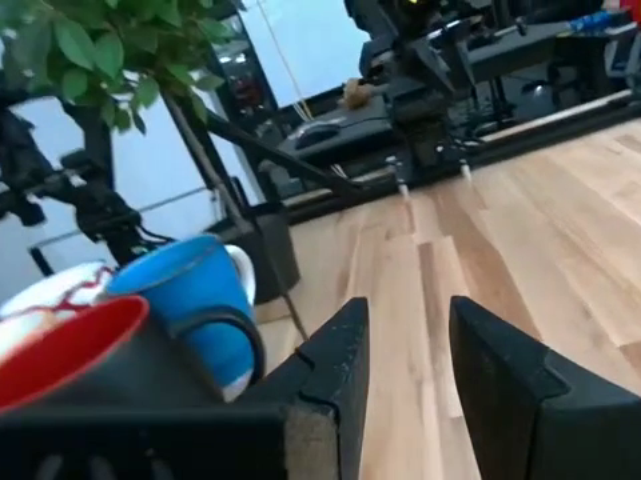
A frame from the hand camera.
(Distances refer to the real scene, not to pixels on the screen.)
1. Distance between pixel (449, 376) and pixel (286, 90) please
107.4 in
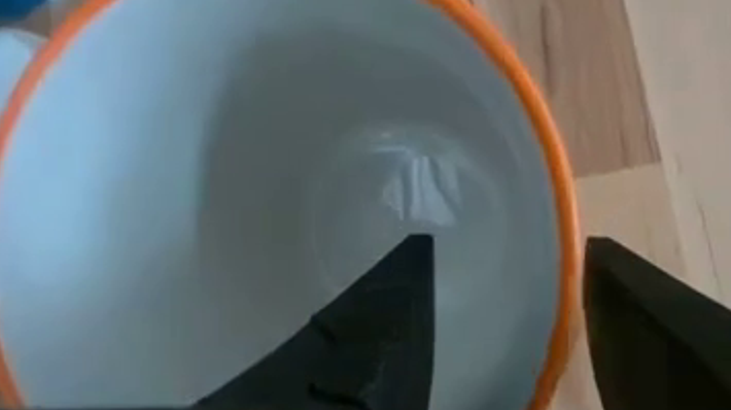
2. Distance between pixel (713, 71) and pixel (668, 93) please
0.5 in
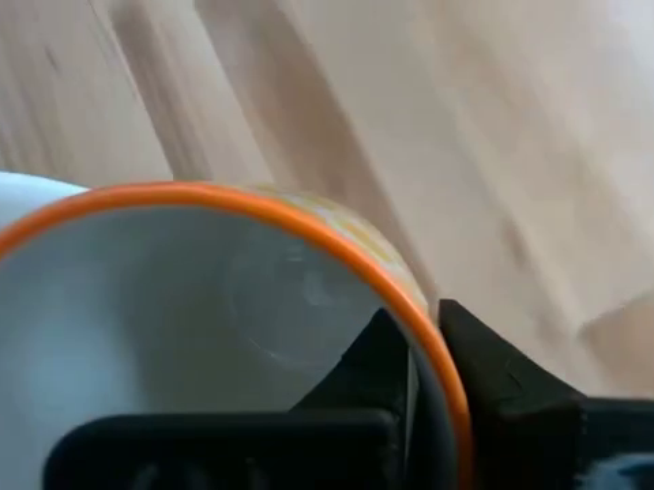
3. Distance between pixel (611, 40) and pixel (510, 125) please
2.4 in
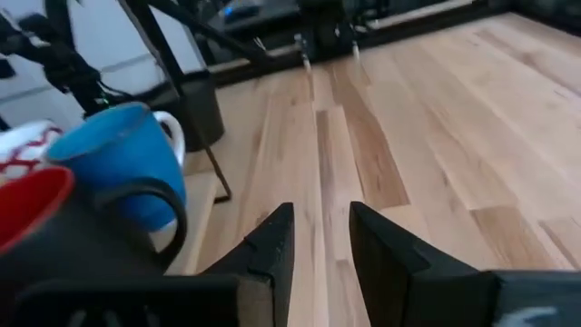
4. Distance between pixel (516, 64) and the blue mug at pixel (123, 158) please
20.5 in
